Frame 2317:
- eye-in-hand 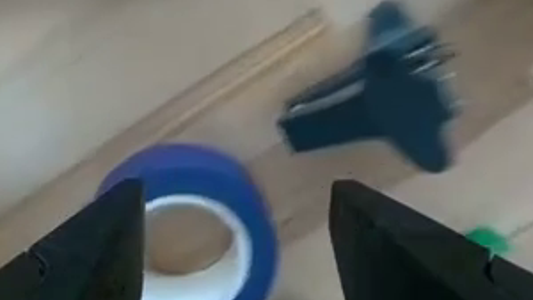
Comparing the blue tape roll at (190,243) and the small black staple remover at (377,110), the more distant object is the blue tape roll.
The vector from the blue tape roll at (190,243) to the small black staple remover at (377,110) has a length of 3.4 inches.
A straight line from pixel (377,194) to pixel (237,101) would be 4.0 inches long.
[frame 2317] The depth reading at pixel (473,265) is 3.0 inches.
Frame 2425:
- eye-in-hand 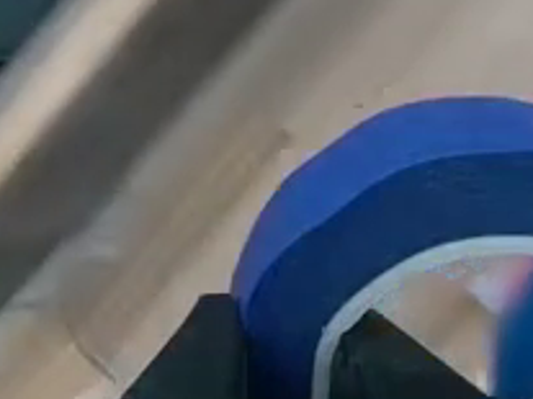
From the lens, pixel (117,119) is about 9.0 inches away.
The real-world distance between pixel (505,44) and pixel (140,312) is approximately 4.9 inches.
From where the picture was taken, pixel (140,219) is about 9.3 inches away.
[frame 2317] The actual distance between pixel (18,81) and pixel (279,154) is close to 3.7 inches.
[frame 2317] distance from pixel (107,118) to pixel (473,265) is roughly 5.6 inches
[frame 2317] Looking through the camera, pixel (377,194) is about 4.0 inches away.
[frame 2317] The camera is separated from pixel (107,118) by 7.5 inches.
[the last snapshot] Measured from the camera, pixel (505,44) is 8.8 inches away.
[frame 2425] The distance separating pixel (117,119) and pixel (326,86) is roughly 2.3 inches.
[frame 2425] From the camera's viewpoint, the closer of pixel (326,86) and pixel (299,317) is pixel (299,317).
